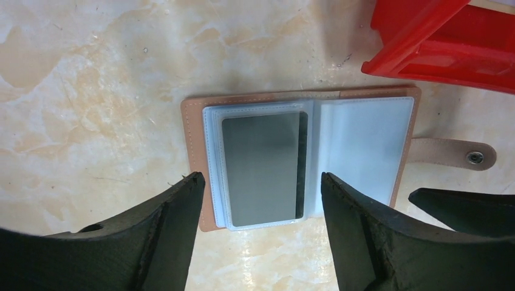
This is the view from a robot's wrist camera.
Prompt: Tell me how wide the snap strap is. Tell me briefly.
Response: My estimate is 21 millimeters.

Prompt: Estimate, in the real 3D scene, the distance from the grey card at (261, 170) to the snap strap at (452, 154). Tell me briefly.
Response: They're about 147 millimeters apart.

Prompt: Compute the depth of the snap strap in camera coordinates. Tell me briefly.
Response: 197 millimeters.

